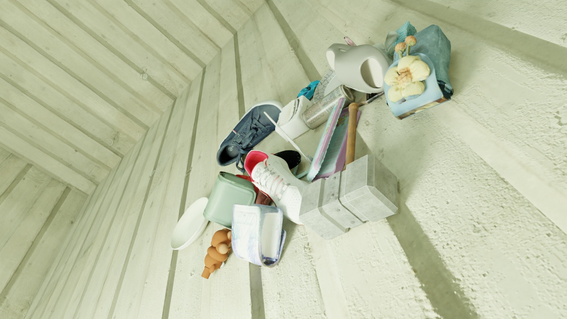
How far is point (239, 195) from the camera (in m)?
1.085
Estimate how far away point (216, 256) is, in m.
0.958
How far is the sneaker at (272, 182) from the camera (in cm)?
88.9
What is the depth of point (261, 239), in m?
0.853
